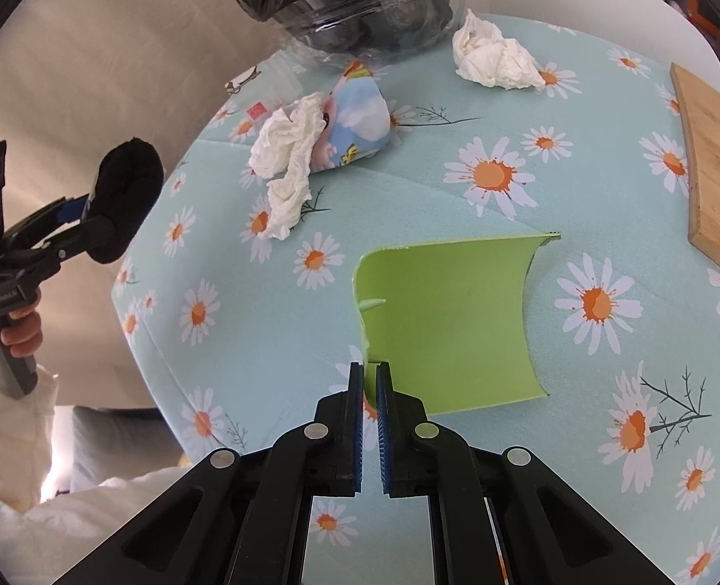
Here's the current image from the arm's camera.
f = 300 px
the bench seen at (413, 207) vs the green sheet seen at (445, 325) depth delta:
5 centimeters
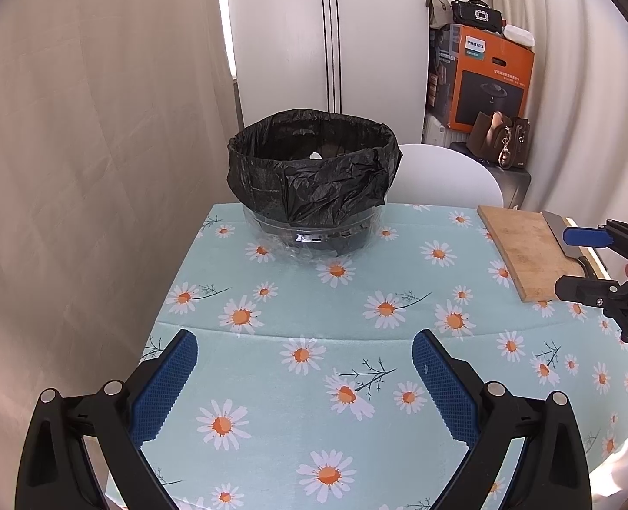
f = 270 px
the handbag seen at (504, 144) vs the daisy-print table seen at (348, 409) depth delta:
58 centimeters
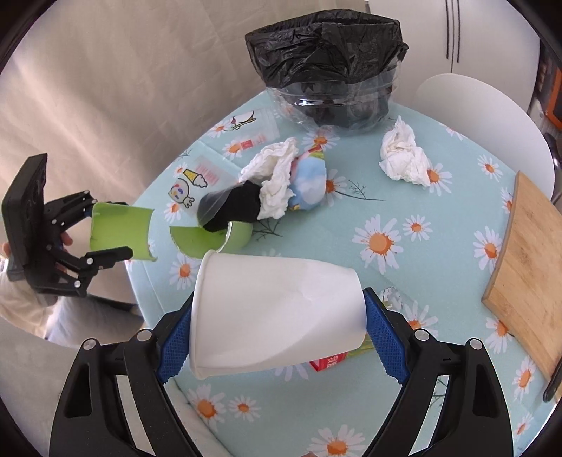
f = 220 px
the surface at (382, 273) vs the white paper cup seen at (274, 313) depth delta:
12 centimeters
